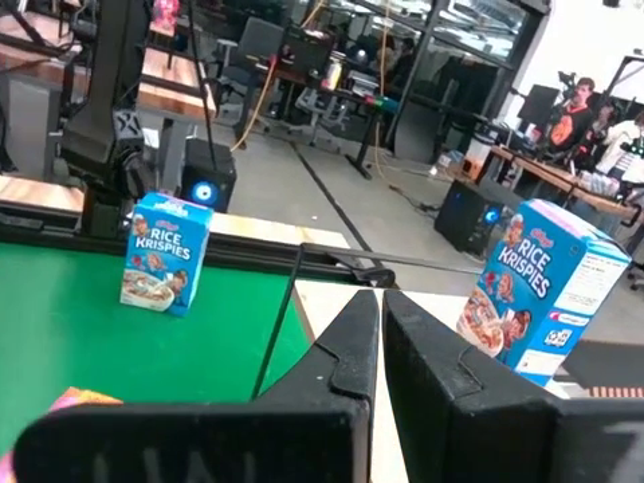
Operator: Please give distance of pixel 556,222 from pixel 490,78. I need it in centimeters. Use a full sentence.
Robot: A string stretched from pixel 556,222 to pixel 490,78 would measure 550.5 cm.
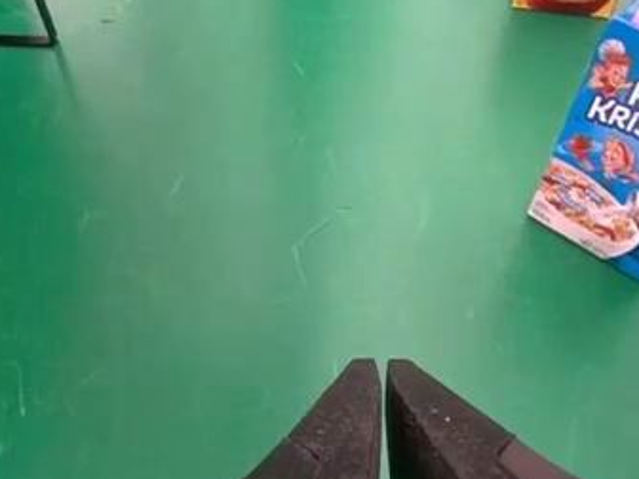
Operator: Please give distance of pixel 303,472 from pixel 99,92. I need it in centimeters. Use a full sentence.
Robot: A string stretched from pixel 303,472 to pixel 99,92 would measure 38.5 cm.
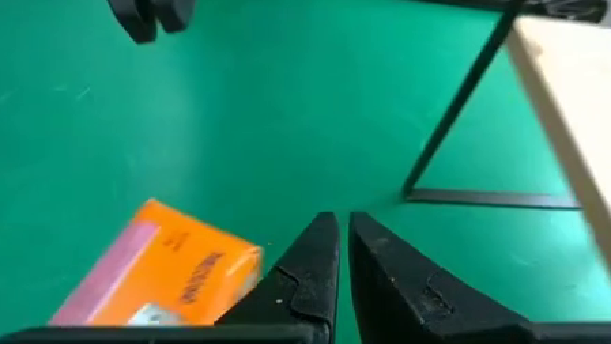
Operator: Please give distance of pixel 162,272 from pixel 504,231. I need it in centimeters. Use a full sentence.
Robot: A string stretched from pixel 162,272 to pixel 504,231 would measure 25.3 cm.
